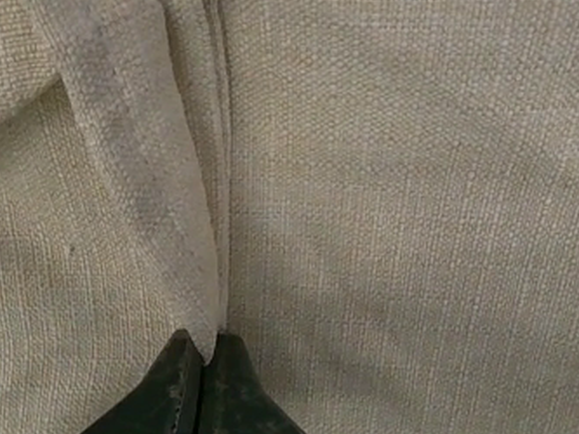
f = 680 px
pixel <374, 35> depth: 4.9 inches
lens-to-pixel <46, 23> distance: 4.2 inches
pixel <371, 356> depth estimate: 5.9 inches
